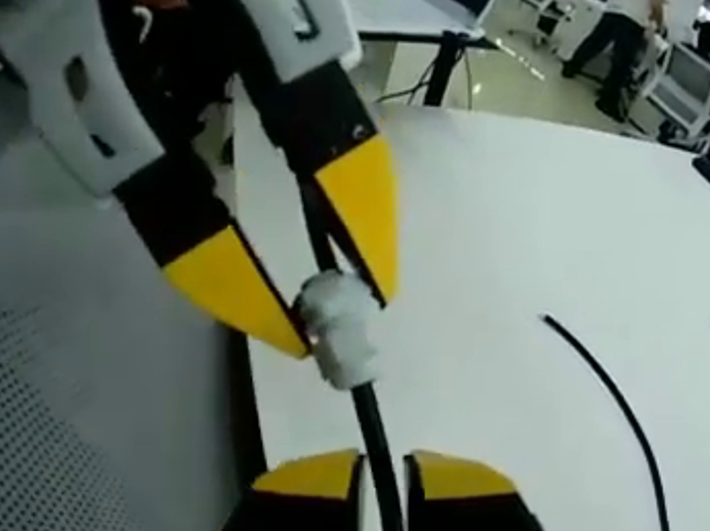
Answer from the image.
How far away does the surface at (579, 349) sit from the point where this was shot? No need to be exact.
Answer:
Maybe 37 centimeters.
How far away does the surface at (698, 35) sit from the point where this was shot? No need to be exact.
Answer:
Maybe 176 centimeters.
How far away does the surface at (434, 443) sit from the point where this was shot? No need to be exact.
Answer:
Maybe 29 centimeters.
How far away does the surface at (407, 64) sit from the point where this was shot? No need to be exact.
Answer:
Maybe 196 centimeters.
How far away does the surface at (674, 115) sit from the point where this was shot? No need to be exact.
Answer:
Maybe 220 centimeters.
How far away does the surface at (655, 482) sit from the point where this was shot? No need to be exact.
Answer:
Maybe 28 centimeters.
